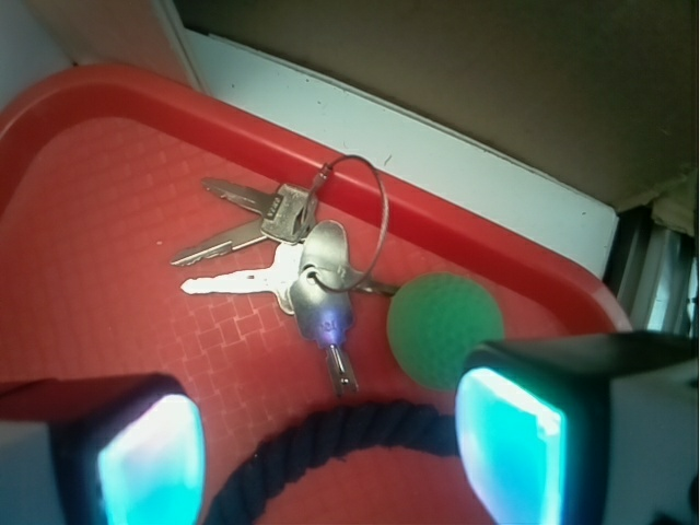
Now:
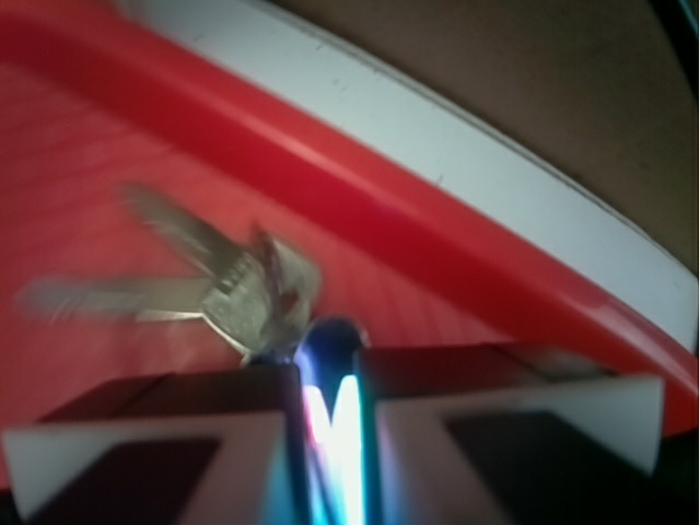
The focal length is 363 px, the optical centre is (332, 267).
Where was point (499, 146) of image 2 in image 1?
[432, 129]
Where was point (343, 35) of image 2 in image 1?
[321, 71]
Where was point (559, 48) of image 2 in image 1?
[446, 69]
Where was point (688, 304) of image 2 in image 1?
[595, 226]
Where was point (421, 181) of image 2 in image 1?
[363, 164]
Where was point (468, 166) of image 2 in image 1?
[409, 146]
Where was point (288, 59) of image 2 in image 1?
[288, 92]
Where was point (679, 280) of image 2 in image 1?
[587, 209]
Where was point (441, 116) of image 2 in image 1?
[390, 114]
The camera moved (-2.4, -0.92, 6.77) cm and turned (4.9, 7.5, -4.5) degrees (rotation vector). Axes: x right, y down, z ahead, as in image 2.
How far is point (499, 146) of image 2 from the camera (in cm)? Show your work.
In image 1: (432, 129)
Lens distortion: small
Without the rotation = (432, 129) rotated by (-4.9, -7.5, 4.5) degrees = (389, 173)
Shift in x = 389 − 499 = -110 px
Pixels from centre = 389 − 332 = 57 px
Depth = (focal length × move right − pixels from centre × move ahead) ÷ shift = (363 × (-2.4) − 57 × 6.77) ÷ (-110) = (-871.2 − 385.89) ÷ (-110) = -1257.09 ÷ (-110) = 11.4 cm
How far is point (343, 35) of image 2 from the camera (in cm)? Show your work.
In image 1: (321, 71)
Lens distortion: too large to triangulate
Depth by eye ≈ 10.6 cm
